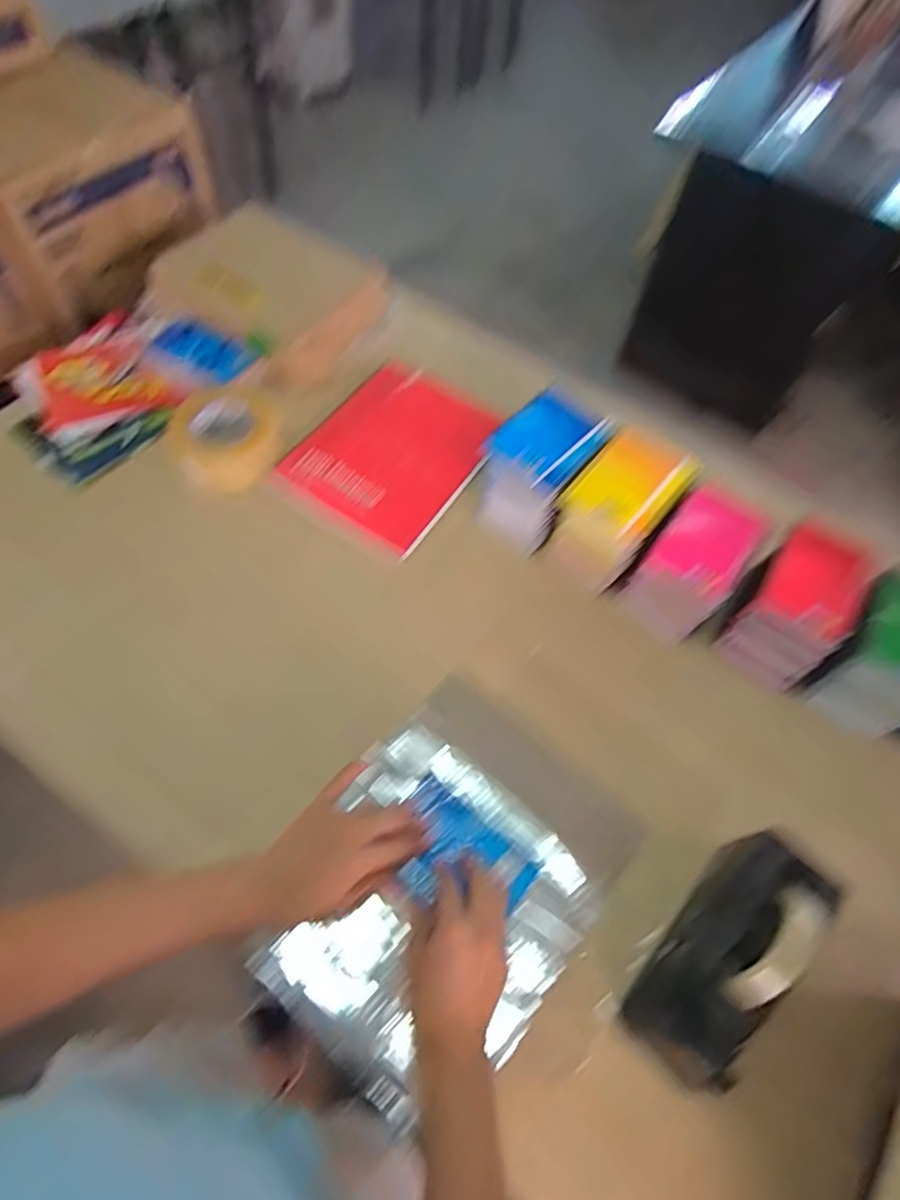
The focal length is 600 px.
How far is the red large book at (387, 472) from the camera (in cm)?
80.6
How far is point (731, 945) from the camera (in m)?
0.46
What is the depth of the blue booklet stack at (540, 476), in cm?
73.0
